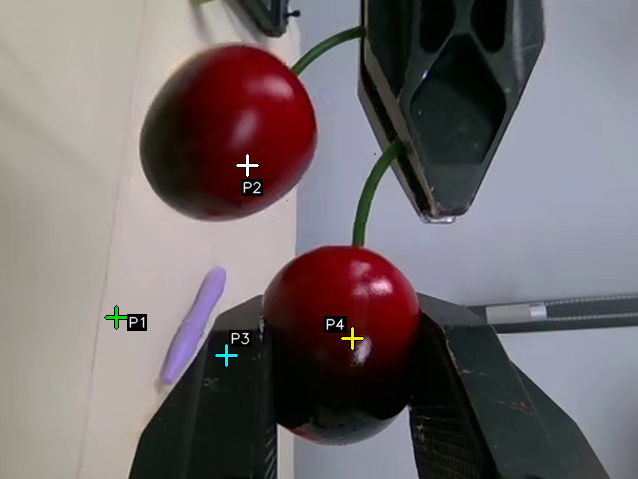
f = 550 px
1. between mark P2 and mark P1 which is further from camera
Mark P1
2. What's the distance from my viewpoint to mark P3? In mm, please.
74 mm
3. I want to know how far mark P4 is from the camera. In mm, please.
78 mm
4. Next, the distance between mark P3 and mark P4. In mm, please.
18 mm
